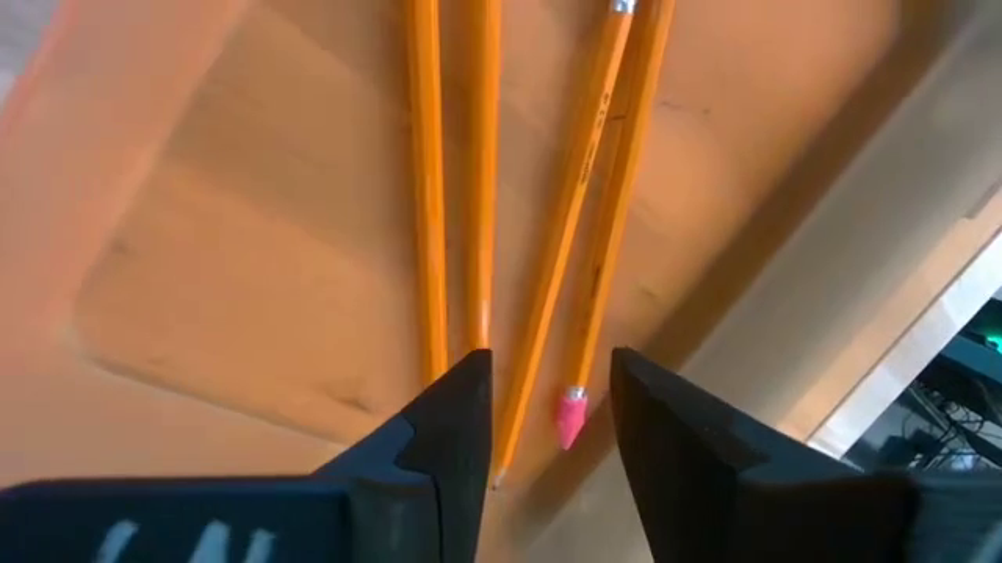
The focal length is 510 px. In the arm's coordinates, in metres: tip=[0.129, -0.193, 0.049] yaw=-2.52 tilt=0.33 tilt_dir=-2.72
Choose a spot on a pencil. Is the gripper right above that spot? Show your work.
Pencil: at (597, 99)
Spot straight below the gripper: (483, 267)
Offset right in the picture ≈ 0.034 m
Offset up in the picture ≈ 0.049 m
Picture right, in the arm's axes = (cos(yaw), sin(yaw)) = (cos(-2.52), sin(-2.52)) = (-0.813, -0.582)
Picture up, in the arm's axes = (-sin(yaw), cos(yaw)) = (0.582, -0.813)
Move = offset right × picture right + offset up × picture up = 0.034 × (-0.813, -0.582) + 0.049 × (0.582, -0.813) = (0.001, -0.060) m
Target = tip + move = (0.129, -0.193) + (0.001, -0.060) = (0.130, -0.253) m
Distance to move = √(0.001² + (-0.060)²) = 0.060 m
Lined up (within 0.02 m)? 0.060 ≥ 0.02, so no
